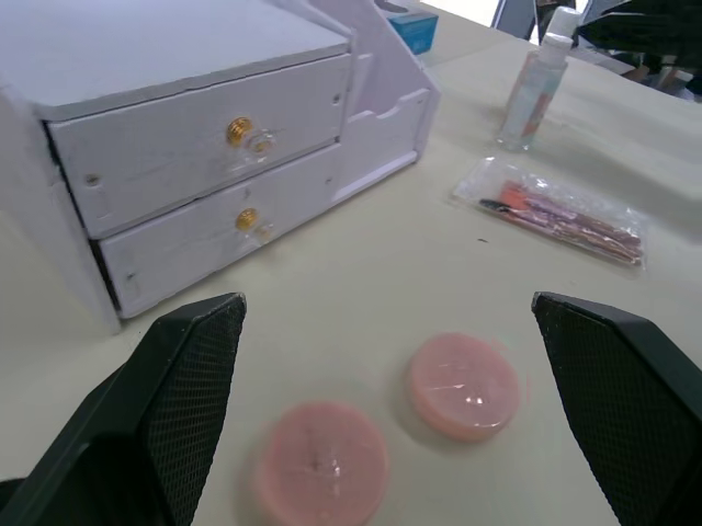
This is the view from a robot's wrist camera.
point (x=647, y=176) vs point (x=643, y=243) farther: Point (x=647, y=176).
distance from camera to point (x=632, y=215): 0.36m.
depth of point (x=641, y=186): 0.40m.
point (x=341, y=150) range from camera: 0.27m.
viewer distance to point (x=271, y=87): 0.20m.
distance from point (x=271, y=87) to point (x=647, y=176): 0.40m.
